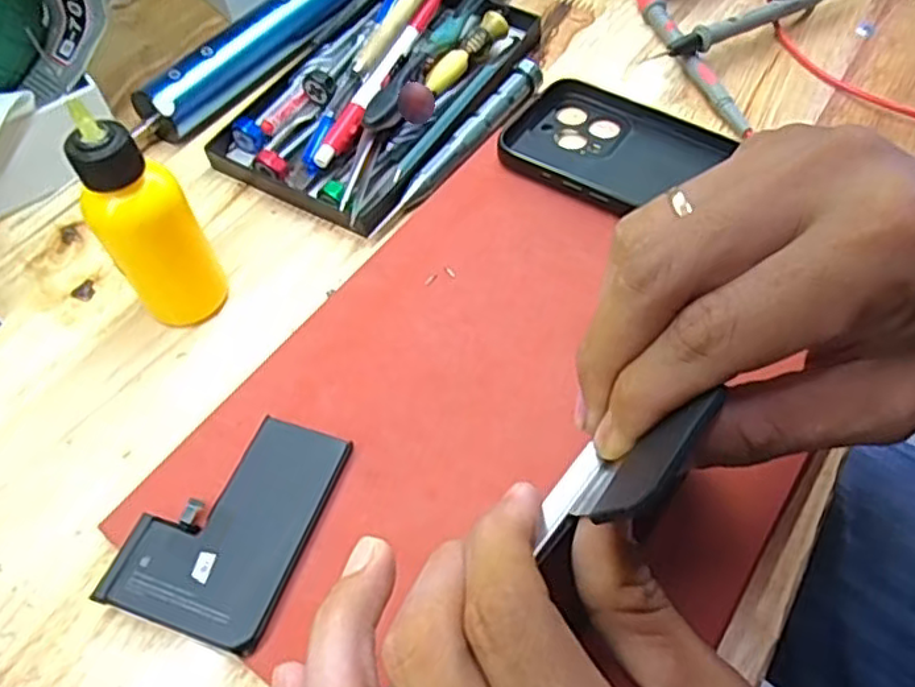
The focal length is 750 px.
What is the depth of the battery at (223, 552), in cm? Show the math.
Edge pixels: (273, 417), (170, 630)
Real size: about 8.2 cm
Size in the image = sqrt((273 - 170)^2 + (630 - 417)^2) = 237 px
Distance from the camera = focal length * real size / size in the image = 750 * 8.2 / 237 = 25.9 cm
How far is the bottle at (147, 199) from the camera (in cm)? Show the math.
Edge pixels: (69, 99), (216, 314)
Real size: about 9.9 cm
Size in the image = sqrt((216 - 69)^2 + (314 - 99)^2) = 260 px
Distance from the camera = focal length * real size / size in the image = 750 * 9.9 / 260 = 28.6 cm
